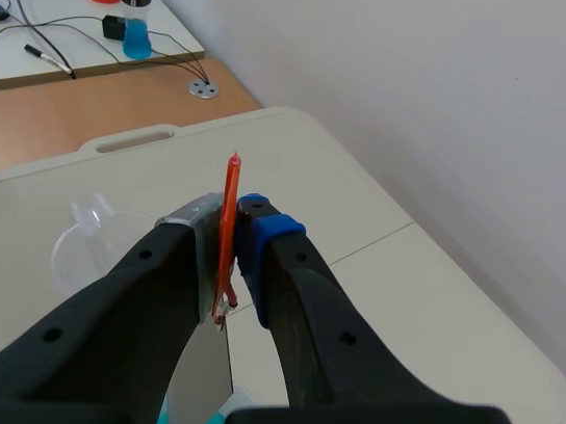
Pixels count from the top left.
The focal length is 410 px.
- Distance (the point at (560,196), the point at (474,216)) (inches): 5
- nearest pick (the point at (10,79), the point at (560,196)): point at (560,196)
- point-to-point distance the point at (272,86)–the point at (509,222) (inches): 22
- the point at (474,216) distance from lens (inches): 25
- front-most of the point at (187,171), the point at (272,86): point at (187,171)
